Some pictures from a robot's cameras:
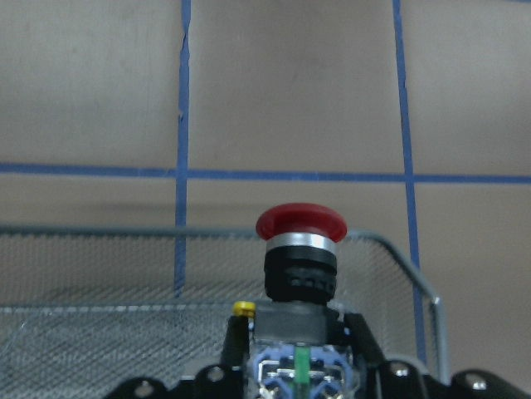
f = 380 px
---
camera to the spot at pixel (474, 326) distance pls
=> The range from the camera to the spot at pixel (474, 326) is 382 millimeters.
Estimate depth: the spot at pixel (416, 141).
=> The camera is separated from the spot at pixel (416, 141) by 403 millimeters.
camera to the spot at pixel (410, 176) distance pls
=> The spot at pixel (410, 176) lies at roughly 395 millimeters from the camera.
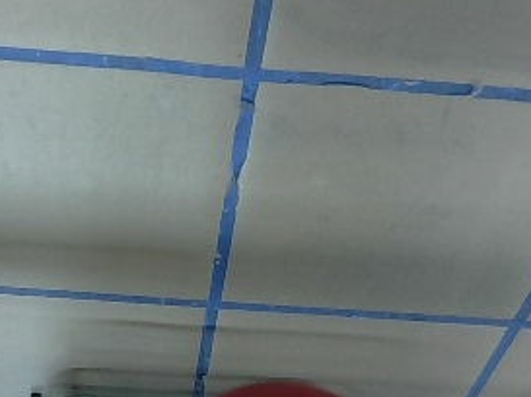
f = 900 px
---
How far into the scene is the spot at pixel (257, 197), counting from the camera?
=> The distance between the camera and the spot at pixel (257, 197) comes out to 598 millimeters.
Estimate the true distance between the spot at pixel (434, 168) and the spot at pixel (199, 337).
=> The vector from the spot at pixel (434, 168) to the spot at pixel (199, 337) has a length of 254 millimeters.
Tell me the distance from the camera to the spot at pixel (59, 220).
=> The estimated depth of the spot at pixel (59, 220) from the camera is 613 millimeters.
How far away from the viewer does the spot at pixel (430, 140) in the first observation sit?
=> The camera is separated from the spot at pixel (430, 140) in the first observation by 405 millimeters.
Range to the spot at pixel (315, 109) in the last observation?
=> The z-distance from the camera to the spot at pixel (315, 109) in the last observation is 539 millimeters.
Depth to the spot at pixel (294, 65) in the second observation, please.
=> The camera is separated from the spot at pixel (294, 65) in the second observation by 511 millimeters.
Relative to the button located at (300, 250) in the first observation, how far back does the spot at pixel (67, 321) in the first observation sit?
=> The depth of the spot at pixel (67, 321) in the first observation exceeds that of the button located at (300, 250) in the first observation by 161 millimeters.
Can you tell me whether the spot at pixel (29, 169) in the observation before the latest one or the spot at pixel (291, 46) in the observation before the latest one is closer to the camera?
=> Of the spot at pixel (29, 169) in the observation before the latest one and the spot at pixel (291, 46) in the observation before the latest one, nearest the camera position is the spot at pixel (29, 169) in the observation before the latest one.
